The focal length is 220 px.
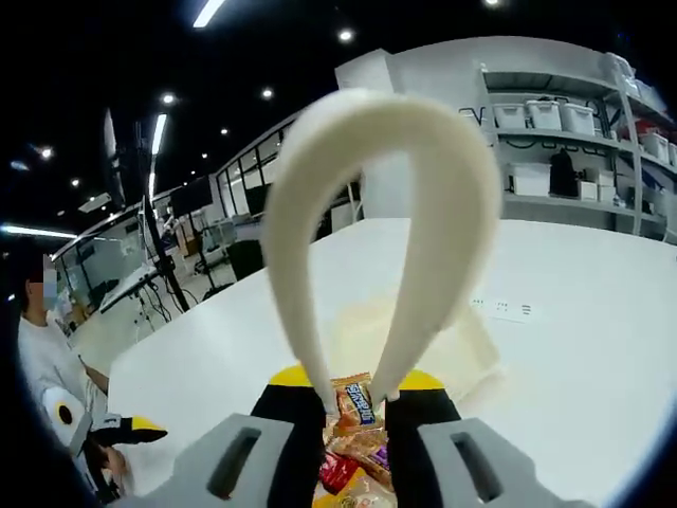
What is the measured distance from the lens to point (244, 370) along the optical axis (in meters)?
0.277

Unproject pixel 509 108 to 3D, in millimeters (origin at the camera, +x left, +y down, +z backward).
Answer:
(-1298, -1281, -1135)

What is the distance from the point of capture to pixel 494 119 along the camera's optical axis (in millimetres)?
1229

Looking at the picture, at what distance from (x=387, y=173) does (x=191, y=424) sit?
2.570 metres

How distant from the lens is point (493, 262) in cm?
43.1

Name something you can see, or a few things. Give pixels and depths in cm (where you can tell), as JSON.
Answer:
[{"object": "person", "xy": [36, 359]}, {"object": "container", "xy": [470, 349], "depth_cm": 22.1}]

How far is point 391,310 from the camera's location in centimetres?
33.4

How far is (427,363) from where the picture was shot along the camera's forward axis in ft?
0.760

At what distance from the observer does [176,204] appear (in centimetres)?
191.1

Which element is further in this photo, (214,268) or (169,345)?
(214,268)

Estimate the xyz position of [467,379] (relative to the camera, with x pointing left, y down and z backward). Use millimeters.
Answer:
(-120, 118, -186)

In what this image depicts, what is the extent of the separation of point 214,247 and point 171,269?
3.608 m

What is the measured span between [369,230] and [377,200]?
1.806 metres

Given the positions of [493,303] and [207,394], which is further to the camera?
[493,303]

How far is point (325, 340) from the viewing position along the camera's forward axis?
322 mm

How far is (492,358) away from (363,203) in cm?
265.4

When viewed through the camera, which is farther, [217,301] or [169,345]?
[217,301]

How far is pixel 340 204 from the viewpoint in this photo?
2.561 m
